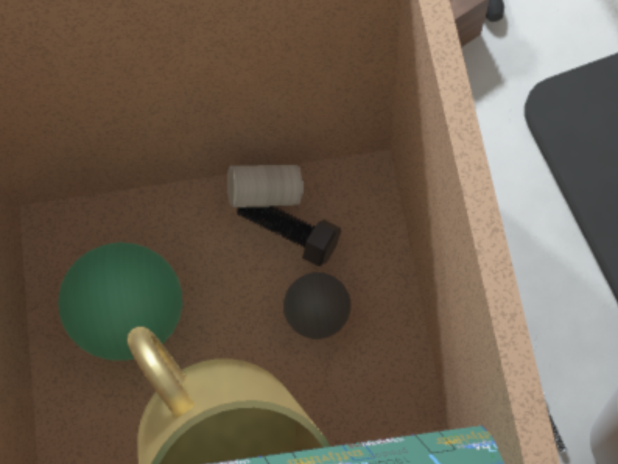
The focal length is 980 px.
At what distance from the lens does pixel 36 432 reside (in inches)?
23.08

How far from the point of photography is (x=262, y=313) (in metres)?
0.604

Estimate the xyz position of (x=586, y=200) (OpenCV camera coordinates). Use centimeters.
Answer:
(17.7, -2.1, 61.3)

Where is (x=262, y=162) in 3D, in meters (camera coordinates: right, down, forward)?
(-0.029, -0.044, 0.629)

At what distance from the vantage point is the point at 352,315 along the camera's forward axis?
1.972 feet

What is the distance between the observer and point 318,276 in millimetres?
575

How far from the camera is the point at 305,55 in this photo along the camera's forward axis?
51.5cm

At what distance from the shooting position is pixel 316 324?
1.858 feet

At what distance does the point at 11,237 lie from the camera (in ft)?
1.993

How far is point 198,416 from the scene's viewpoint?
1.320 ft
